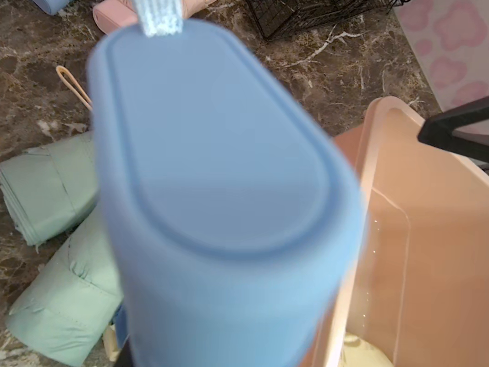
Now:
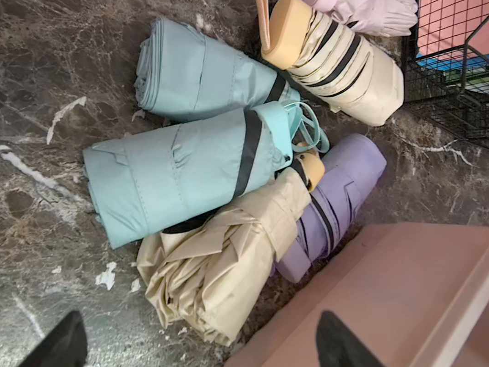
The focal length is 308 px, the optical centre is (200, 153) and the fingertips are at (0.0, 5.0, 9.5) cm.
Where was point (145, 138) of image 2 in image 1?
[46, 274]
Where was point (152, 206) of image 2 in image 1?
[86, 317]
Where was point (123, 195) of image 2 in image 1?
[56, 329]
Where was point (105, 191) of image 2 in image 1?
[38, 339]
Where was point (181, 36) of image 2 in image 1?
[26, 166]
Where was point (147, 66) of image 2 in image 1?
[13, 214]
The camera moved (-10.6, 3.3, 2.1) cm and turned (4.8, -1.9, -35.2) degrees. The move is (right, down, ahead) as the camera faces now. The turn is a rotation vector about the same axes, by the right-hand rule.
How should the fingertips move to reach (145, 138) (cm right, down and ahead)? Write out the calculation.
Same point in image 1: (46, 274)
Lens distortion: small
With the camera's turn undone = (46, 274) rotated by (-4.8, 1.9, 35.2) degrees = (6, 190)
Disparity in x = 6 − 145 = -139 px
Pixels from centre = 6 − 200 = -194 px
Depth = (focal length × move right − pixels from centre × move ahead) / disparity = (308 × (-10.6) − (-194) × 2.1) / (-139) = (-3264.8 − (-407.4)) / (-139) = -2857.4 / (-139) = 20.6 cm
Right of the camera = (x − centre x) × depth / focal length = (145 − 200) × 20.6 / 308 = -3.7 cm
Down from the camera = (y − centre y) × depth / focal length = (138 − 153) × 20.6 / 308 = -1.0 cm
From the fingertips = (right, down, depth) − fingertips = (-3.7, -1.0, 20.6) − (0.0, 5.0, 9.5) = (-3.7, -6.0, 11.1) cm
Between the fingers? no
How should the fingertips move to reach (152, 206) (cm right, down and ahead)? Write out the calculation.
Same point in image 1: (86, 317)
Lens distortion: small
With the camera's turn undone = (86, 317) rotated by (-4.8, 1.9, 35.2) degrees = (10, 250)
Disparity in x = 10 − 152 = -142 px
Pixels from centre = 10 − 200 = -190 px
Depth = (focal length × move right − pixels from centre × move ahead) / disparity = (308 × (-10.6) − (-190) × 2.1) / (-142) = (-3264.8 − (-399)) / (-142) = -2865.8 / (-142) = 20.2 cm
Right of the camera ≈ -3.1 cm
Down from the camera ≈ 3.3 cm
From the fingertips = (right, down, depth) − fingertips = (-3.1, 3.3, 20.2) − (0.0, 5.0, 9.5) = (-3.1, -1.7, 10.7) cm
Between the fingers? no
